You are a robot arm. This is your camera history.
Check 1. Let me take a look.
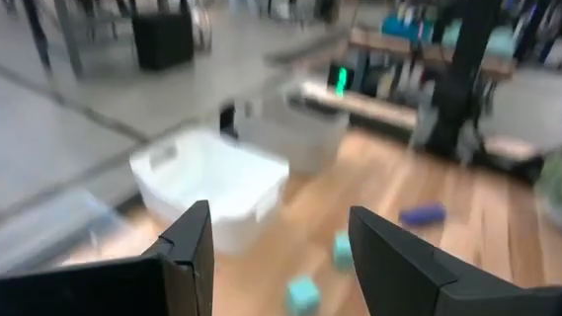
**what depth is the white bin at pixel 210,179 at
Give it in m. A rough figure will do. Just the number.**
0.5

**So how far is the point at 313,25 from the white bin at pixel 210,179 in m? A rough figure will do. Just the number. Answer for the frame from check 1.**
4.9

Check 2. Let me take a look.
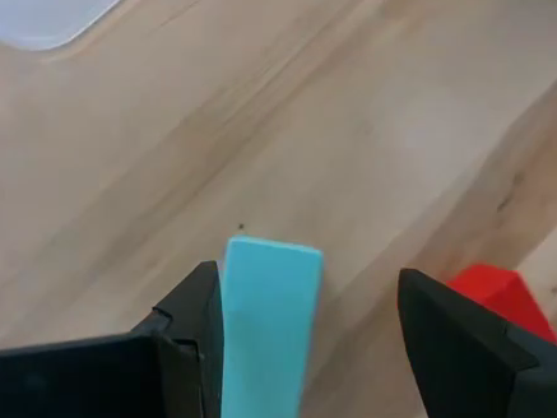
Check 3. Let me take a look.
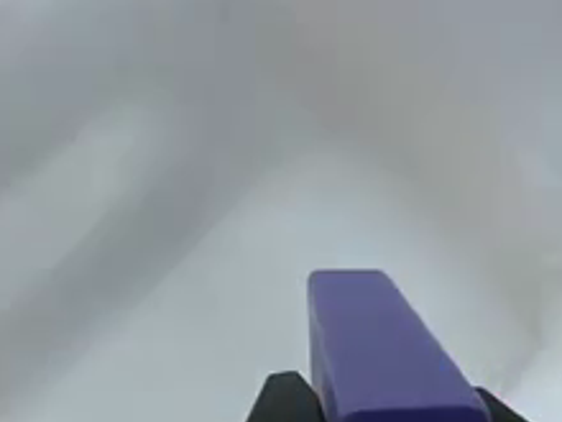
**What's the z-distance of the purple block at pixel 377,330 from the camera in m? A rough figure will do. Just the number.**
0.1

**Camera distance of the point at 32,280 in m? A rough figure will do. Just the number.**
0.2

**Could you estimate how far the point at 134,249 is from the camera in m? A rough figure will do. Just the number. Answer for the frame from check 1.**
0.4

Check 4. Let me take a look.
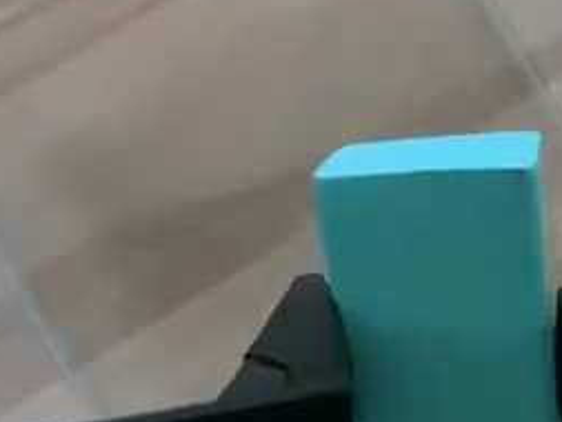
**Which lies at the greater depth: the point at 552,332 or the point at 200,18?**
point at 200,18

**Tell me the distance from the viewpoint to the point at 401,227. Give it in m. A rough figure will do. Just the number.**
0.1

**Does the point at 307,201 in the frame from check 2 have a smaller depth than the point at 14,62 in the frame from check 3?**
yes

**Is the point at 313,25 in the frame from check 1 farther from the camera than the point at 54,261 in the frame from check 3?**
yes

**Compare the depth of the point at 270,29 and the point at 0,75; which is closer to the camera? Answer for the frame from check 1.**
point at 0,75

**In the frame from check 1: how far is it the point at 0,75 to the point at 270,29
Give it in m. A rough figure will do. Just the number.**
3.6

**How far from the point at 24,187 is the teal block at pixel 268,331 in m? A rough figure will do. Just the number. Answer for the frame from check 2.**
0.1

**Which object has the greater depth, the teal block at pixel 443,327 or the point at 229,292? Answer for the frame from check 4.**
point at 229,292

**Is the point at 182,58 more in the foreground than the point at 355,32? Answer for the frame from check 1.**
no

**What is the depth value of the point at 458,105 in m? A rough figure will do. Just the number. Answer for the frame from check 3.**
0.2

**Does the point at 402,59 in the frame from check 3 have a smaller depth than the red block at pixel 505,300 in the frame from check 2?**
no

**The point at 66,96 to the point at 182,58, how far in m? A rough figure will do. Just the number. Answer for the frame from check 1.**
1.3

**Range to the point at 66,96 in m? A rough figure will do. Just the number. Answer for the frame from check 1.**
2.8

